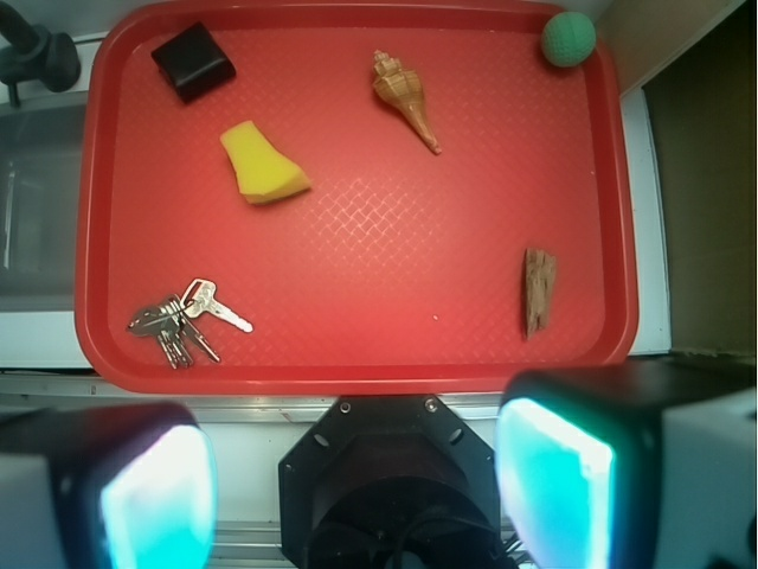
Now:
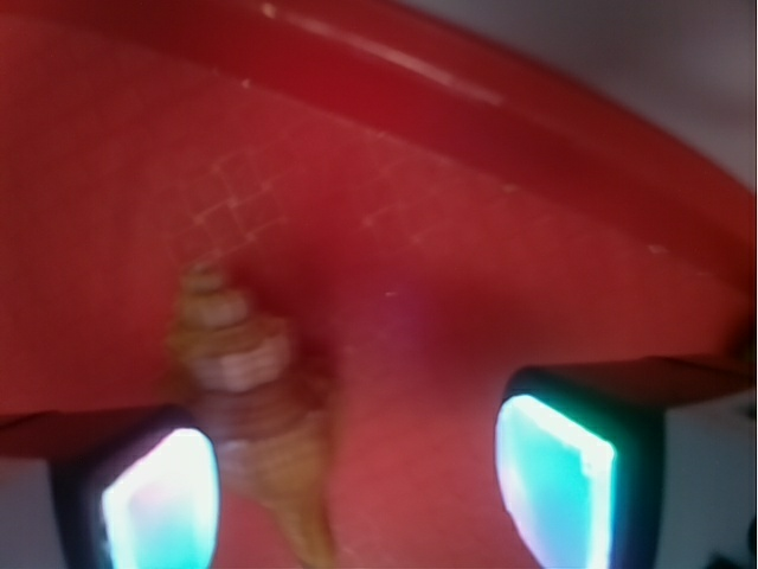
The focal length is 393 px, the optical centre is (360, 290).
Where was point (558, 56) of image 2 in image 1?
out of view
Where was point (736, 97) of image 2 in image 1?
out of view
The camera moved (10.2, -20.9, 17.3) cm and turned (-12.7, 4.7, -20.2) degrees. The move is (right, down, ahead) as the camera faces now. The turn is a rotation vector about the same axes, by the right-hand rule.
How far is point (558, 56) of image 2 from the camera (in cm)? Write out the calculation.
In image 1: out of view, so can't triangulate
Estimated depth ≈ 8.6 cm
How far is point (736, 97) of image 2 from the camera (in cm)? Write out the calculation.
In image 1: out of view, so can't triangulate
Estimated depth ≈ 8.7 cm
